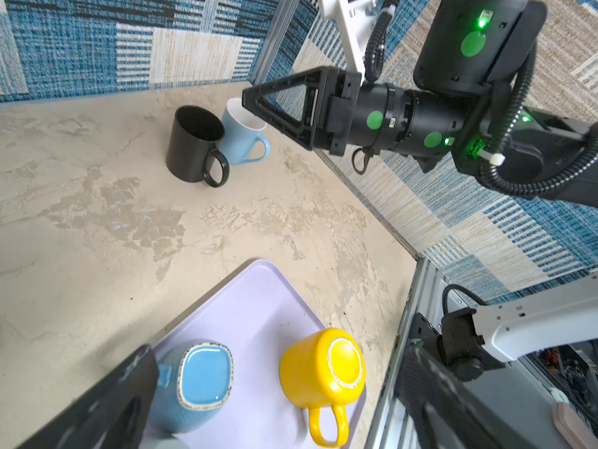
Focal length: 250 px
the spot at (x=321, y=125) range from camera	24.0 centimetres
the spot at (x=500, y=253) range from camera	65.7 centimetres
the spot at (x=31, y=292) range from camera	26.0 centimetres
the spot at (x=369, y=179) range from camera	75.3 centimetres
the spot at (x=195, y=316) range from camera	33.5 centimetres
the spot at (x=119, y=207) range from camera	35.5 centimetres
